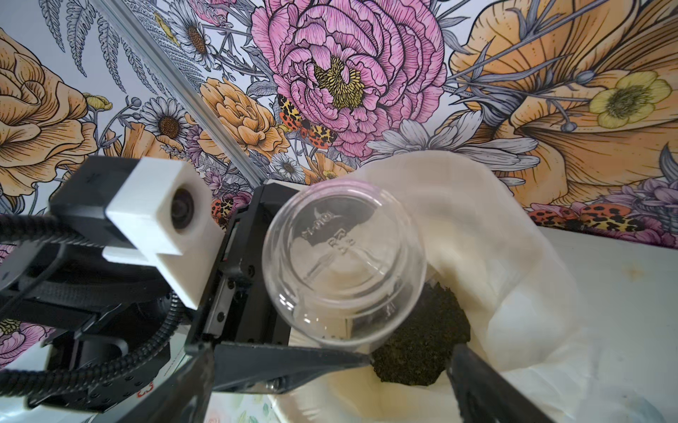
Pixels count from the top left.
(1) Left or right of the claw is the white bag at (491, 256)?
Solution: Right.
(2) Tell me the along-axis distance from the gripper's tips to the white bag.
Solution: About 0.153 metres.
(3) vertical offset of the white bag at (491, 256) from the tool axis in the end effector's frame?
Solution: Down: 0.059 metres.
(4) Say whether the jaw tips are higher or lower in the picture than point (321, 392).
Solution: Higher.
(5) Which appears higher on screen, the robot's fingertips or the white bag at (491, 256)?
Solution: The white bag at (491, 256).
